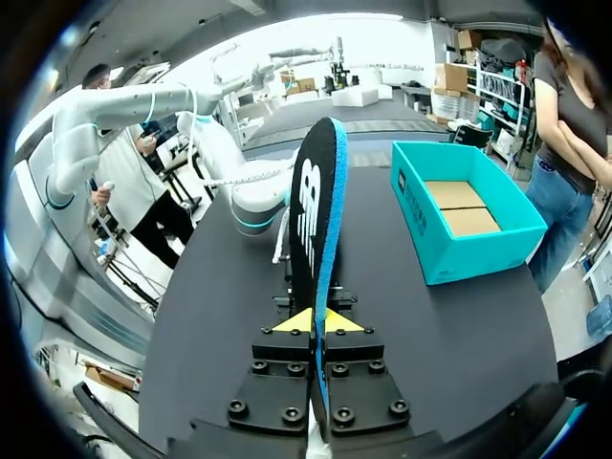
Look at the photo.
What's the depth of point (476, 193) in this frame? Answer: The range from the camera to point (476, 193) is 49.3 cm.
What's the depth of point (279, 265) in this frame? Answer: The range from the camera to point (279, 265) is 44.6 cm.
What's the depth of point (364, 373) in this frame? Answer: The range from the camera to point (364, 373) is 6.3 cm.
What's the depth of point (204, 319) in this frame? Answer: The range from the camera to point (204, 319) is 36.8 cm.
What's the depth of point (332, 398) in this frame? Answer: The range from the camera to point (332, 398) is 5.1 cm.
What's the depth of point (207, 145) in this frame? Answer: The range from the camera to point (207, 145) is 40.3 cm.
